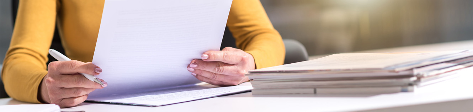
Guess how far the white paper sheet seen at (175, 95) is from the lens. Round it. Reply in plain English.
The white paper sheet seen at (175, 95) sits about 0.90 m away.
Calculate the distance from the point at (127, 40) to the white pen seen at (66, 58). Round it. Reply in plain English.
About 0.13 m apart.
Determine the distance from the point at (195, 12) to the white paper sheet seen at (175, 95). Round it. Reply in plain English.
Around 0.15 m, point to point.
